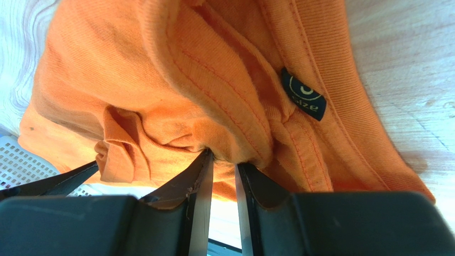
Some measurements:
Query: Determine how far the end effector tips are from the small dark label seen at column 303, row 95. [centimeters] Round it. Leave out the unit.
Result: 7
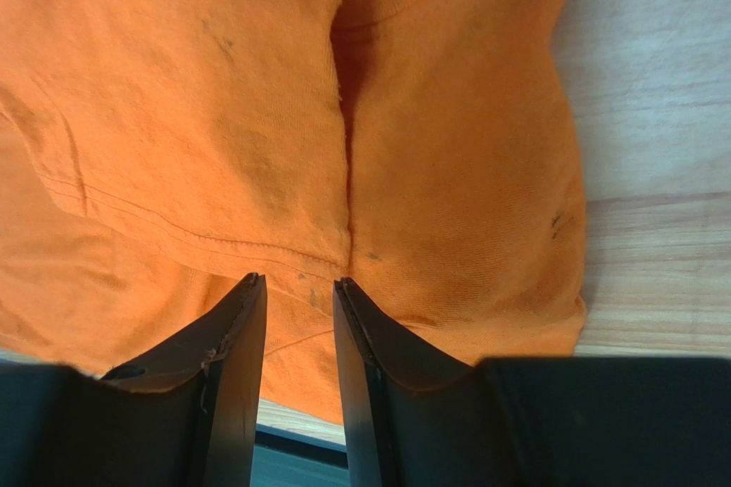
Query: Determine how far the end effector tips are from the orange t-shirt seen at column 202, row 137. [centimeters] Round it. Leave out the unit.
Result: 6
